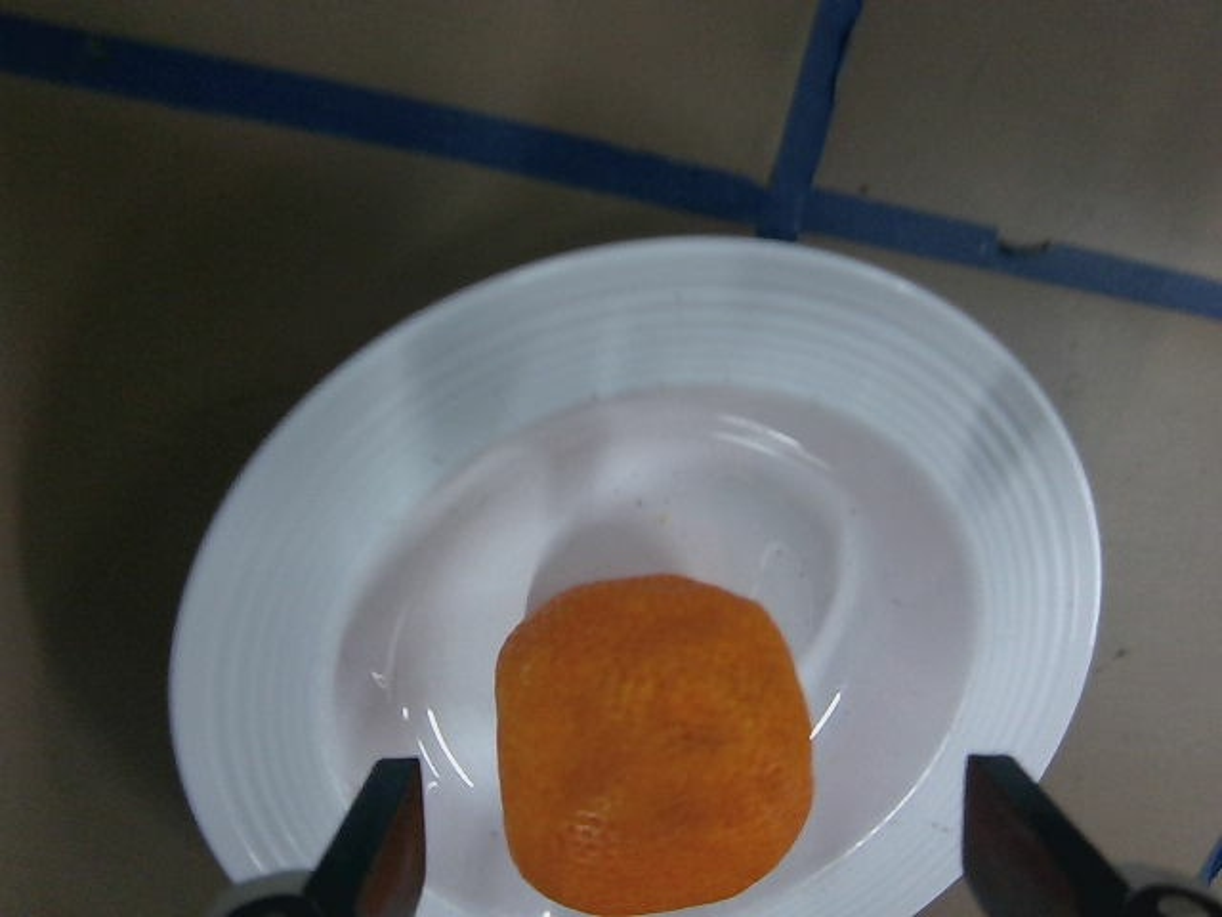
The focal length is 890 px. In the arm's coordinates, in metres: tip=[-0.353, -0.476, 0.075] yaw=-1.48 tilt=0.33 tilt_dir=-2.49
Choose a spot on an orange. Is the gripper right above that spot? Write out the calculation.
Orange: at (655, 721)
Where the gripper would land: (665, 724)
Offset right in the picture ≈ -0.002 m
Offset up in the picture ≈ 0.000 m
Picture right, in the arm's axes = (cos(yaw), sin(yaw)) = (cos(-1.48), sin(-1.48)) = (0.091, -0.996)
Picture up, in the arm's axes = (-sin(yaw), cos(yaw)) = (0.996, 0.091)
Move = offset right × picture right + offset up × picture up = -0.002 × (0.091, -0.996) + 0.000 × (0.996, 0.091) = (0.000, 0.002) m
New position = tip + move = (-0.353, -0.476) + (0.000, 0.002) = (-0.353, -0.474) m
Distance to move = √(0.000² + 0.002²) = 0.002 m
Lined up (within 0.02 m)? 0.002 < 0.02, so yes
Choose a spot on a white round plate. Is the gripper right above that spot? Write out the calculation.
White round plate: at (770, 421)
Where the gripper would land: (665, 724)
Offset right in the picture ≈ 0.032 m
Offset up in the picture ≈ 0.047 m
Picture right, in the arm's axes = (cos(yaw), sin(yaw)) = (cos(-1.48), sin(-1.48)) = (0.091, -0.996)
Picture up, in the arm's axes = (-sin(yaw), cos(yaw)) = (0.996, 0.091)
Move = offset right × picture right + offset up × picture up = 0.032 × (0.091, -0.996) + 0.047 × (0.996, 0.091) = (0.050, -0.028) m
New position = tip + move = (-0.353, -0.476) + (0.050, -0.028) = (-0.303, -0.504) m
Distance to move = √(0.050² + (-0.028)²) = 0.057 m
Lined up (within 0.02 m)? 0.057 ≥ 0.02, so no
